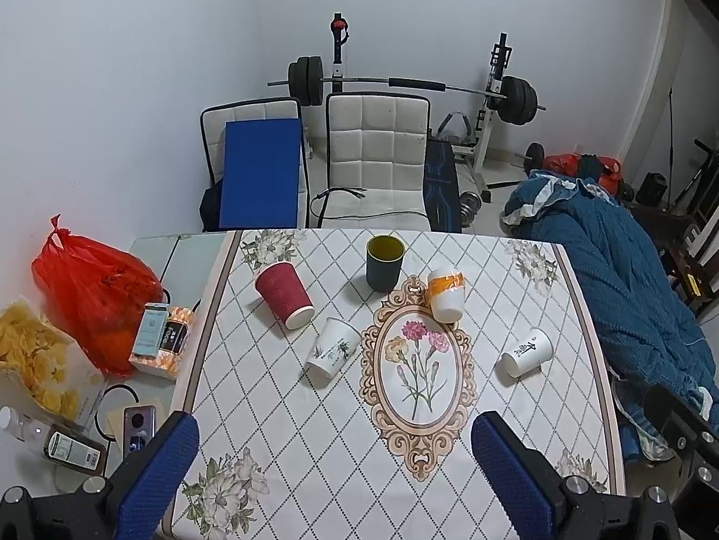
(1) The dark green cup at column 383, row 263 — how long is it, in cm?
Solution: Around 12.2 cm, longest side.
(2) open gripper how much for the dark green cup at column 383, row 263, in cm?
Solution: Close to 6.8 cm.
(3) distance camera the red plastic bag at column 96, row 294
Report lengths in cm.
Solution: It's about 52.9 cm away.
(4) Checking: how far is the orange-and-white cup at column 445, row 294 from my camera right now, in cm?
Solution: About 60.7 cm.
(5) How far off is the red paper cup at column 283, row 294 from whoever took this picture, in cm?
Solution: Maybe 61.4 cm.
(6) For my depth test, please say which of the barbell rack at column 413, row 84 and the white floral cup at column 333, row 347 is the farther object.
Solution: The barbell rack.
